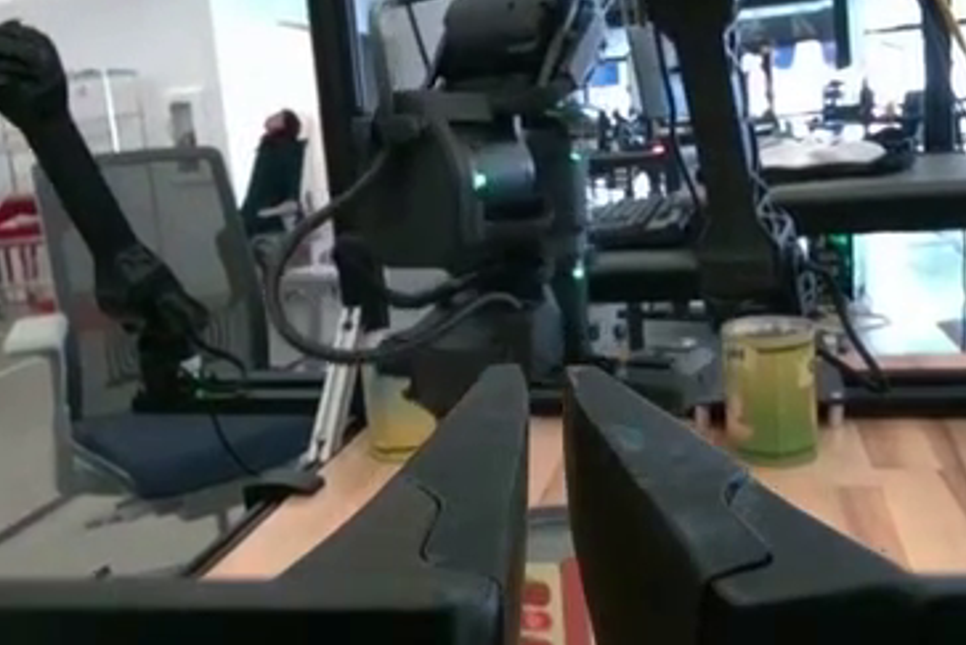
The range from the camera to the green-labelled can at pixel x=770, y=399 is 62.9 cm.
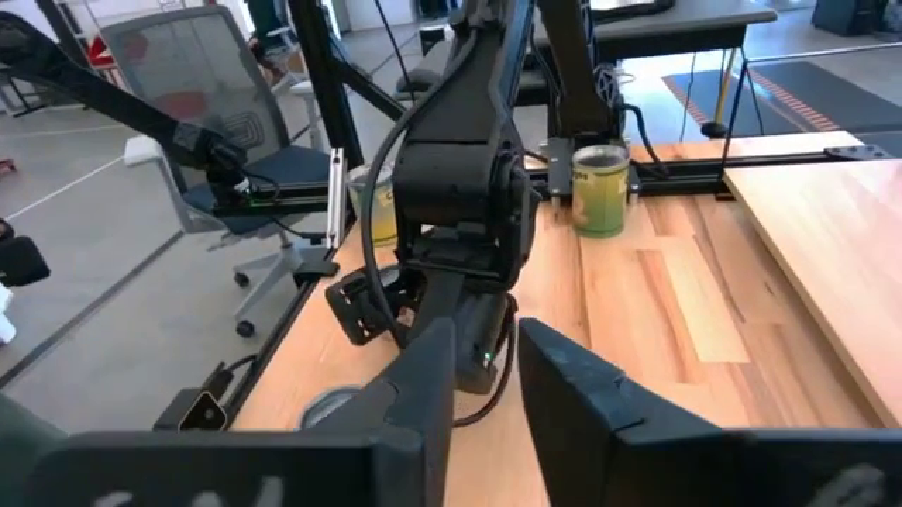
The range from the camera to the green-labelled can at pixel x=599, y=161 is 56.1 cm.
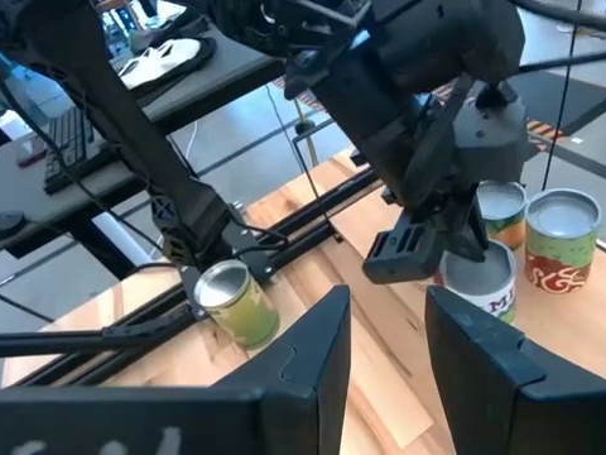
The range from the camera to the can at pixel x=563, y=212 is 38.1 cm.
